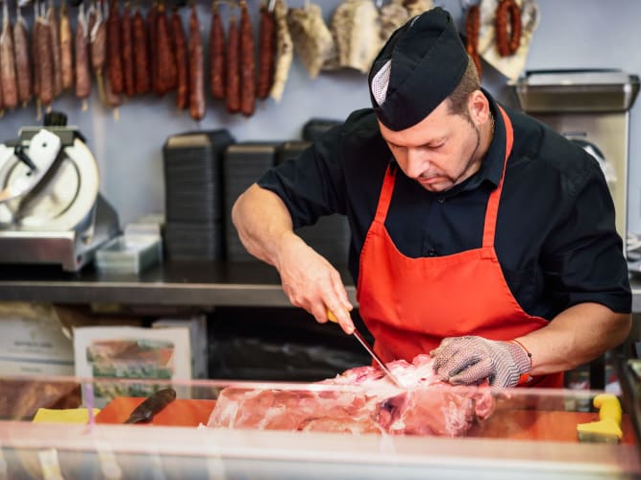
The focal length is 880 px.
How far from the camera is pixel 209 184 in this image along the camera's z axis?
12.6 feet

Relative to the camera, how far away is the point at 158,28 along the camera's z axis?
13.0ft

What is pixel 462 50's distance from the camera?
1957 mm

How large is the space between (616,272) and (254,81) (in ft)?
7.69

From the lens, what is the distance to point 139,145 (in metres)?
4.32

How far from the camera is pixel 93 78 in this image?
431 centimetres

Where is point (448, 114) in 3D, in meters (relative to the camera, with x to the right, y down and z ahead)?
(0.28, -0.27, 1.90)

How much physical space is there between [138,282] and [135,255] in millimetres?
198

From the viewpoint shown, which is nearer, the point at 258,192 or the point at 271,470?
the point at 271,470

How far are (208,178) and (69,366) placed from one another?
1030 mm

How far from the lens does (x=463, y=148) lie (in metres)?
1.95

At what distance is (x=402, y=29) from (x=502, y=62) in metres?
1.93

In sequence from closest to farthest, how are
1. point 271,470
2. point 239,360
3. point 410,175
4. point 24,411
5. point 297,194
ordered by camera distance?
point 271,470 < point 24,411 < point 410,175 < point 297,194 < point 239,360

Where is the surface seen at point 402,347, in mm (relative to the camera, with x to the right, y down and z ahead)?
(205, 269, 2203)

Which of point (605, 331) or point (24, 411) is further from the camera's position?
point (605, 331)

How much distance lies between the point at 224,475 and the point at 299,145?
2707 mm

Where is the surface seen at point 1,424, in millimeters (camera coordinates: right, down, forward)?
(-485, 281, 1329)

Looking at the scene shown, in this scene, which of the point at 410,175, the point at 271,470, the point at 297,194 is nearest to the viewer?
the point at 271,470

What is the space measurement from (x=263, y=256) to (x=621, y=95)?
1942mm

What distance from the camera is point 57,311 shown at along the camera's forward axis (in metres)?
3.71

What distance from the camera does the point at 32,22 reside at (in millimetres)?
4281

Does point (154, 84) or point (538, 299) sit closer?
point (538, 299)

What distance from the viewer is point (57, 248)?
3604mm
